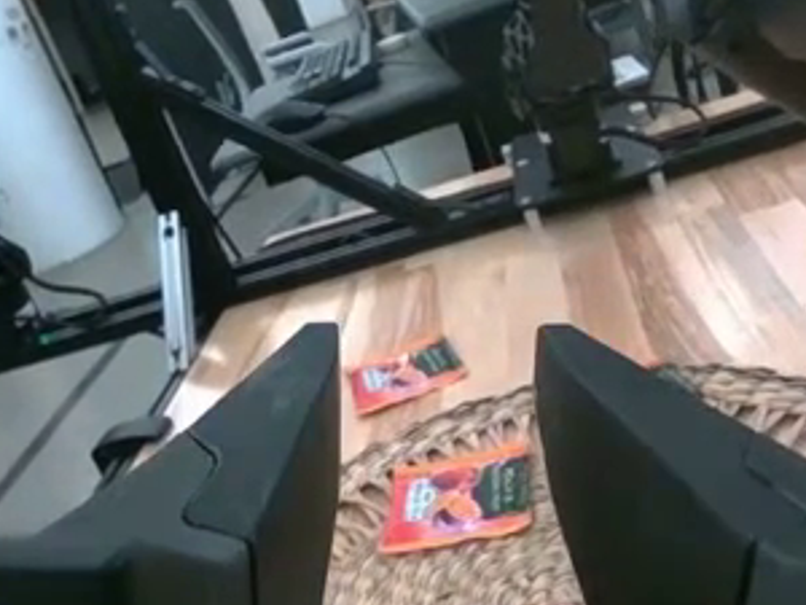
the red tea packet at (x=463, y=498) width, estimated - 2.9 in
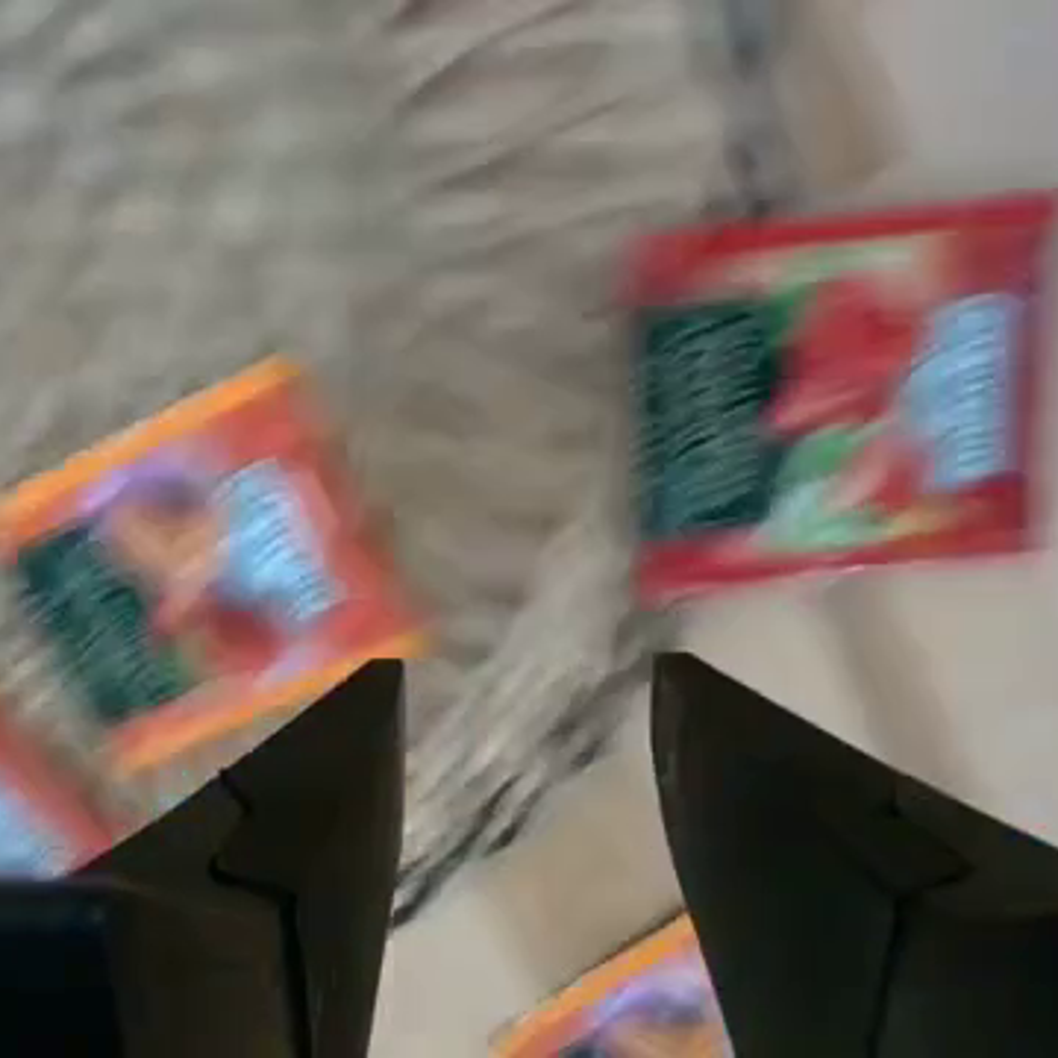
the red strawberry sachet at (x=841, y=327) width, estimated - 2.6 in
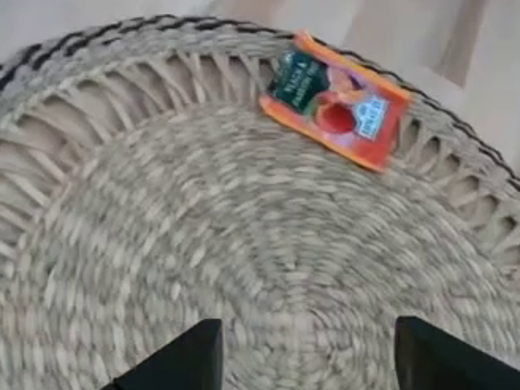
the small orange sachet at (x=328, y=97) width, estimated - 2.9 in
